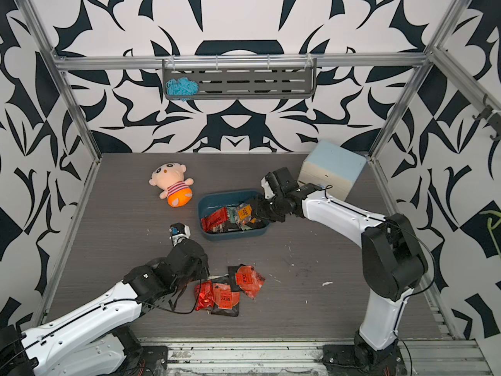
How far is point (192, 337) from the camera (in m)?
0.791
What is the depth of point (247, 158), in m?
1.237
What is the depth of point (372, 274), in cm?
52.4
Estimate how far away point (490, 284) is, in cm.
72.1
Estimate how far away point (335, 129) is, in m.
1.182
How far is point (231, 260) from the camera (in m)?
0.935
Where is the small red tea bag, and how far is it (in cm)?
(213, 222), 98.4 cm
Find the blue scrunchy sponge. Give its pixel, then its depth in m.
(182, 87), 0.920 m
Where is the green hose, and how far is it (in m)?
(490, 221), 0.721 m
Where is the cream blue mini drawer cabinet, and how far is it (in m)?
(339, 167), 1.007 m
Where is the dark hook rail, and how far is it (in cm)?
(499, 121), 68.3 cm
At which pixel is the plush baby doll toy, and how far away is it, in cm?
(169, 176), 104.7 cm
